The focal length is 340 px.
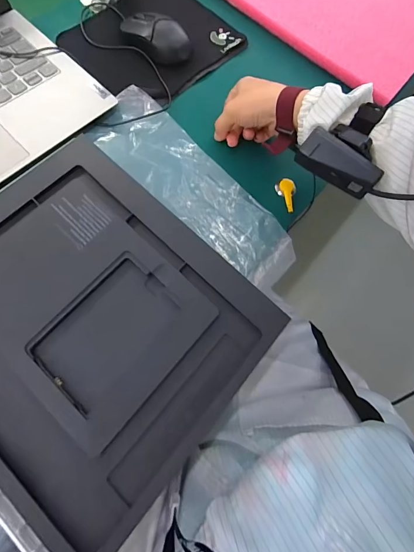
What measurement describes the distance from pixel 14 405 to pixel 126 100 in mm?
334

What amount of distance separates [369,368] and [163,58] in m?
1.11

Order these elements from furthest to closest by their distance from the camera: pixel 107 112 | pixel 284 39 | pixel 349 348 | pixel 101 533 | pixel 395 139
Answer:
pixel 349 348 > pixel 284 39 > pixel 107 112 > pixel 101 533 > pixel 395 139

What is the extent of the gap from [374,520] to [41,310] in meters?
0.28

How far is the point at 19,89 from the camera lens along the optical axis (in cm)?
37.7

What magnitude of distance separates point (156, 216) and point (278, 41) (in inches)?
13.46

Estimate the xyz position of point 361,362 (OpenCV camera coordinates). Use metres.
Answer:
(0.511, 0.264, 1.181)

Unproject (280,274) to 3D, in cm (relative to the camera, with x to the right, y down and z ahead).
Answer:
(8.7, -0.8, 40.5)

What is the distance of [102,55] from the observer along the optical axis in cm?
40.8

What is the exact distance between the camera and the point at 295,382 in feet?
1.76

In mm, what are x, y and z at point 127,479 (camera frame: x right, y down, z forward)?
(-61, 153, 312)

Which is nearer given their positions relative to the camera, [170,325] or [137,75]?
[170,325]

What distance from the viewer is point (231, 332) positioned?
33.7 centimetres

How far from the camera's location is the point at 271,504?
0.888 ft

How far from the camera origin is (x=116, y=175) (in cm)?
35.3

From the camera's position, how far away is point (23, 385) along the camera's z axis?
0.31m

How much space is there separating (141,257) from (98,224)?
55mm

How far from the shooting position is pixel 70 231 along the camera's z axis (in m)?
0.34

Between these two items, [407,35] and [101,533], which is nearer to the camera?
[101,533]

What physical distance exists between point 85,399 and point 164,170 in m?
0.24

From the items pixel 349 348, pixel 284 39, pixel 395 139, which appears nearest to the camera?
pixel 395 139

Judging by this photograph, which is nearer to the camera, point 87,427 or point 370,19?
point 87,427

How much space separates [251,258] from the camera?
380mm
